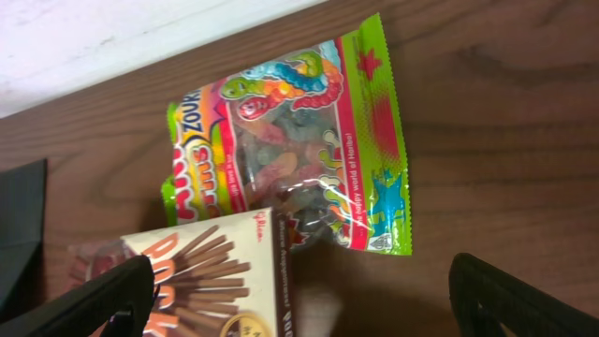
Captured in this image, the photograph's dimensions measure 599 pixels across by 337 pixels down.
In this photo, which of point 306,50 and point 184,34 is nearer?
point 306,50

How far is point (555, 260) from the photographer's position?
0.471ft

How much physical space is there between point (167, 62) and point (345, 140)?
0.592 feet

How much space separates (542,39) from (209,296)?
0.22m

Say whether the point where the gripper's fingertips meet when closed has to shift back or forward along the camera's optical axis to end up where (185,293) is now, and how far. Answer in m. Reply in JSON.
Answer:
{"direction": "forward", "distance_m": 0.058}

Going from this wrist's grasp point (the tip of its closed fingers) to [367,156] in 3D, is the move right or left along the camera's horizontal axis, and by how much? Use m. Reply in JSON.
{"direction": "right", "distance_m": 0.039}

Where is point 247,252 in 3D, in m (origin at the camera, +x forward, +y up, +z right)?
(0.151, -0.042, -0.025)

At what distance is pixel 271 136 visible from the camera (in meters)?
0.18

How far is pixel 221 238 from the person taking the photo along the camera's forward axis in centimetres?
15.8

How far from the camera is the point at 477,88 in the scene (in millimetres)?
168

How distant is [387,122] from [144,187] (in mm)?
192

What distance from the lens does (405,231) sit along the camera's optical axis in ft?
0.54

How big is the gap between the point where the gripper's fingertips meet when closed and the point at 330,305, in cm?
9.6

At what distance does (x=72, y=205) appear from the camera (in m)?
0.27

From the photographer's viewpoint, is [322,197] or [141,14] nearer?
[322,197]

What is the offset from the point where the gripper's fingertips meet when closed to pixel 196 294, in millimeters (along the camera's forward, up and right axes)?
(56, -29, -50)

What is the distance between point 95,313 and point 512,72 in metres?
0.21

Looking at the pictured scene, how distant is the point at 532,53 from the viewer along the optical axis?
0.16 m

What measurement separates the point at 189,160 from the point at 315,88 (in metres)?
0.09

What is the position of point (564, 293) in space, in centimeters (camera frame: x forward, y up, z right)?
(14.1, -5.9, 12.5)

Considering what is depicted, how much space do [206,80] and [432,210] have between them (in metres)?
0.19

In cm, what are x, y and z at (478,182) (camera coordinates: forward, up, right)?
(16.0, -0.8, 9.7)

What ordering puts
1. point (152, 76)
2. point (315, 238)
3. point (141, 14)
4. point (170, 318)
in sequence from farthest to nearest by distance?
point (152, 76)
point (141, 14)
point (315, 238)
point (170, 318)

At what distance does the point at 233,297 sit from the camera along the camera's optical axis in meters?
0.14

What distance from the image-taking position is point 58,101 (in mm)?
304

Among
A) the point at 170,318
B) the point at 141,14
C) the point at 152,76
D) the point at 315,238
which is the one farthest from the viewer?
the point at 152,76
